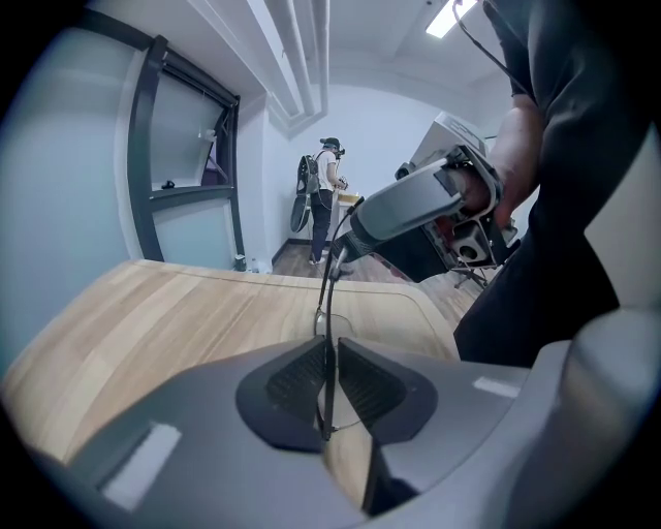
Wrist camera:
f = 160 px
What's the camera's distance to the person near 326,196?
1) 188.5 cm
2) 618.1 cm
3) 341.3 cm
1) 188.5 cm
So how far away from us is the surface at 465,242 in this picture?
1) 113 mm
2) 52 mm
1) 113 mm
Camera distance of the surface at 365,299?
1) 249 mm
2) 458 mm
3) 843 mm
1) 249 mm
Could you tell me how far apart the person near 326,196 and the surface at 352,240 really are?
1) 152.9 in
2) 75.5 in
2) 75.5 in
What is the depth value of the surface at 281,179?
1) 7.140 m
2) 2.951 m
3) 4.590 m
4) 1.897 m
4) 1.897 m
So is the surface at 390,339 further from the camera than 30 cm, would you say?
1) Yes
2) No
2) No
